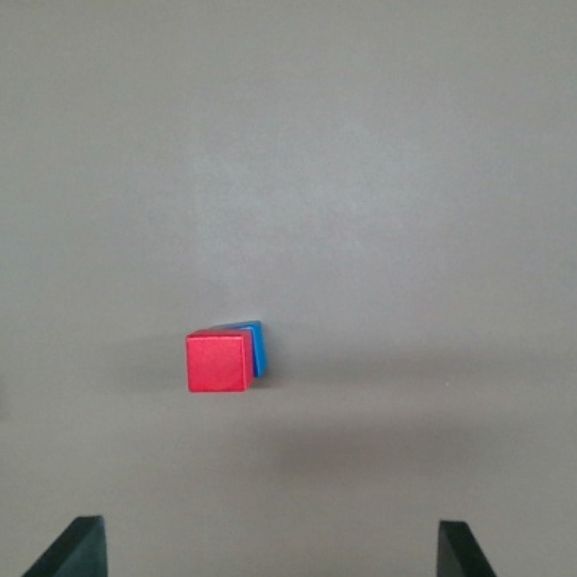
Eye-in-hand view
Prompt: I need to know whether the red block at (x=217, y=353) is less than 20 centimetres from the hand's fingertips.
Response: No

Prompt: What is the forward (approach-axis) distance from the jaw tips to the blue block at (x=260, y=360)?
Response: Looks like 37.6 centimetres.

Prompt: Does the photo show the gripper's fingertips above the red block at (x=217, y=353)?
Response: No.

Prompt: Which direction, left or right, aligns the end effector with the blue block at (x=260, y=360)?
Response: Hmm, left.

